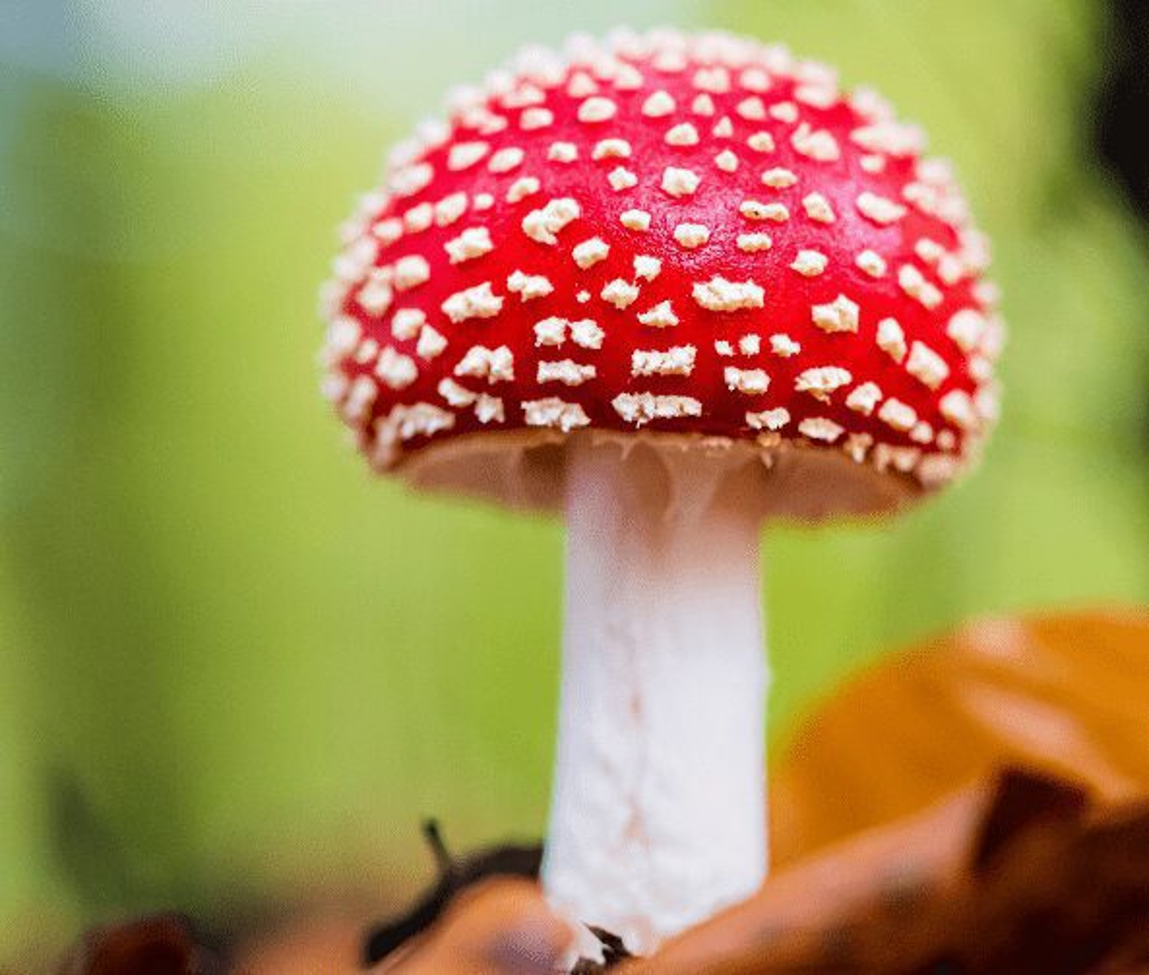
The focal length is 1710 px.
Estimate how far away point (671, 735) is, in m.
0.210
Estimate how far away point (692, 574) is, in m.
0.210
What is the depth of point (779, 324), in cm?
18.5
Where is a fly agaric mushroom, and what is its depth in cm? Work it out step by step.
Position in the image: (665, 396)
Endpoints: (650, 946), (665, 31)
Span in the image = √((665 - 650)² + (946 - 31)²) = 915 px
Physical span ≈ 10.5 cm
Depth = focal length · physical span / span in the image = 1710 · 10.5 / 915 = 19.6 cm
